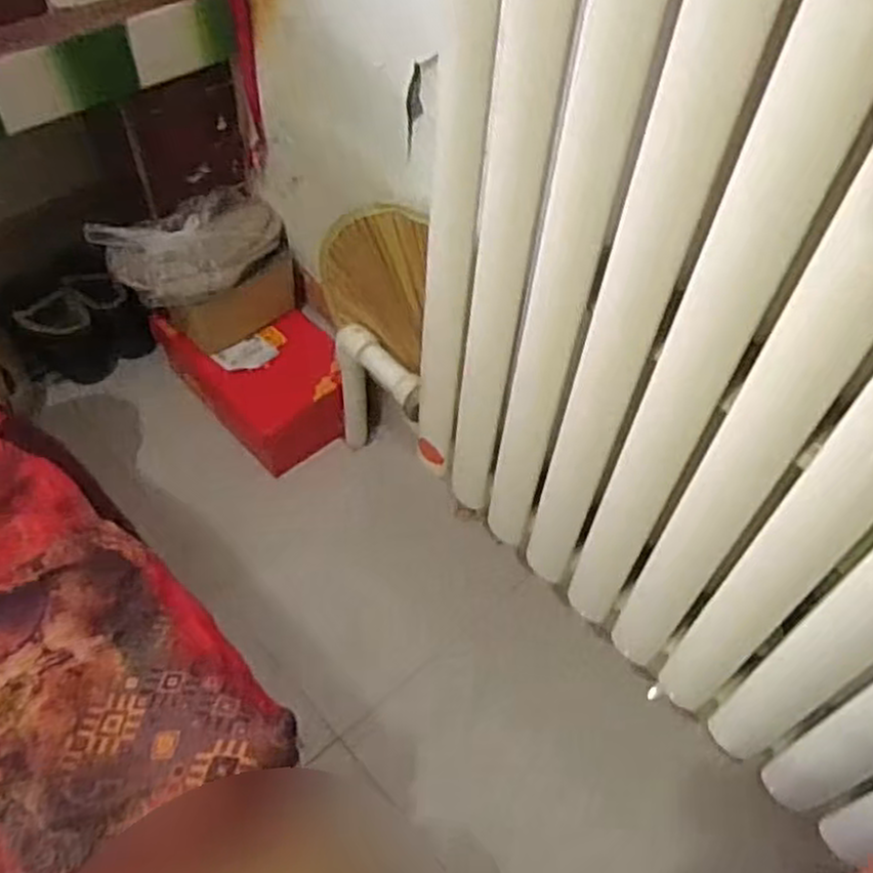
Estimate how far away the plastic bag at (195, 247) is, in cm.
102.7
